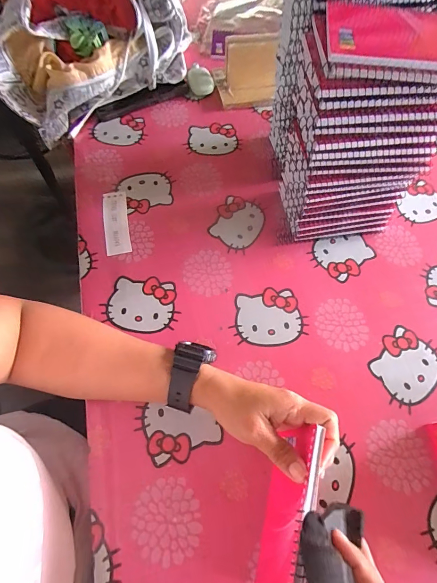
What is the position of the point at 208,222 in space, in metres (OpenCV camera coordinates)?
(-0.013, -0.096, 0.451)

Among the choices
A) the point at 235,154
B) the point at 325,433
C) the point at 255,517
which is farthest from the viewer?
the point at 235,154

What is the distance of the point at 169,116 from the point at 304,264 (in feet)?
1.151

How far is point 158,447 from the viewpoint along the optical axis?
1.051 ft

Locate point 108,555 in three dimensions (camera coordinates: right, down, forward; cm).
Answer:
(-9.7, 23.3, 28.0)

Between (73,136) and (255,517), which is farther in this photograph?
(73,136)

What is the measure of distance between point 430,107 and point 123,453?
0.436 m

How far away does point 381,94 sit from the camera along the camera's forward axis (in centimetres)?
27.3

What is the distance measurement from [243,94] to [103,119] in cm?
24.6

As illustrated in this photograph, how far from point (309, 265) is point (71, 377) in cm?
30.5

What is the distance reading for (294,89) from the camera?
0.378m

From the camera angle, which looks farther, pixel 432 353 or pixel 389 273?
pixel 389 273

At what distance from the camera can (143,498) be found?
0.300 m

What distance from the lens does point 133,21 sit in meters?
0.530

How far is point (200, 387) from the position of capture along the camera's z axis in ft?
0.954

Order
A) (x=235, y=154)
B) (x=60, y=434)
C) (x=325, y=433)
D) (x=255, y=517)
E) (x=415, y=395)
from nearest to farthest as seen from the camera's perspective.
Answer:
1. (x=325, y=433)
2. (x=255, y=517)
3. (x=415, y=395)
4. (x=60, y=434)
5. (x=235, y=154)

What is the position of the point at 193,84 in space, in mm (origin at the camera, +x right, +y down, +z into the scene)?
(-42, -355, 564)

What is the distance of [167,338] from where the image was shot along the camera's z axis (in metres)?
0.373

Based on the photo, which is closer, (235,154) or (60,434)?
(60,434)

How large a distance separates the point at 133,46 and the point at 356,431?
64.7 centimetres

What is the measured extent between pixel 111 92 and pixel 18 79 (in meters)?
0.136

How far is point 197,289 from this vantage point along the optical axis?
404mm

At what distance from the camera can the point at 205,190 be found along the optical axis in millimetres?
480
